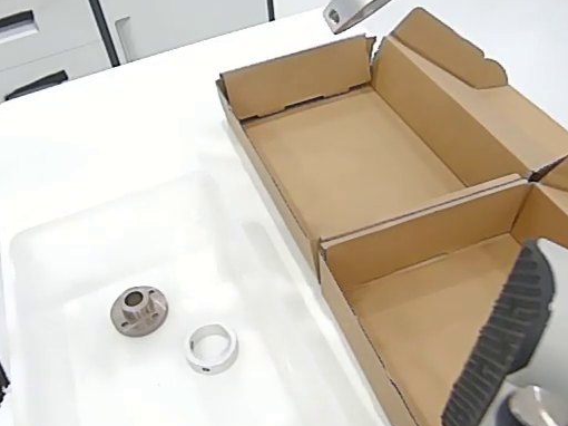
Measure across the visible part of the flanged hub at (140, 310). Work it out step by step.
Actual span ≈ 5.4 cm
Edge pixels: (113, 322), (167, 300)
Span in the image = √((167 − 113)² + (322 − 300)²) = 58 px
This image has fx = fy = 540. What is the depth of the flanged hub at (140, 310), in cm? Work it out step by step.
Depth = focal length × actual span ÷ span in the image = 540 × 5.4 ÷ 58 = 50.3 cm
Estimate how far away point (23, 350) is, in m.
0.504
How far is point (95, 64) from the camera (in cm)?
113.8
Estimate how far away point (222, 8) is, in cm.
114.5
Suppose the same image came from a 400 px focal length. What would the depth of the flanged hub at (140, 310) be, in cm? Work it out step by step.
Depth = focal length × actual span ÷ span in the image = 400 × 5.4 ÷ 58 = 37.2 cm
